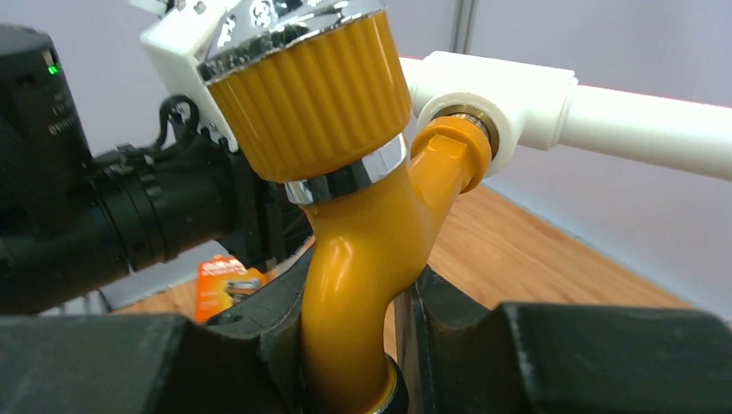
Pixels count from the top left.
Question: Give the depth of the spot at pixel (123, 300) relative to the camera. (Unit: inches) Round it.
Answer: 22

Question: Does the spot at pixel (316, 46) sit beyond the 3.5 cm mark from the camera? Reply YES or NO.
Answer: YES

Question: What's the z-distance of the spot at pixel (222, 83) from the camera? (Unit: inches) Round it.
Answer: 3

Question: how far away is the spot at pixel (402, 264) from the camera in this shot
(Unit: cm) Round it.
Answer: 9

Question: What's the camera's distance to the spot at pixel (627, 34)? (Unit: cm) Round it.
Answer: 52

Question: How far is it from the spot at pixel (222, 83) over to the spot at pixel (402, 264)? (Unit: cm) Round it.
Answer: 6

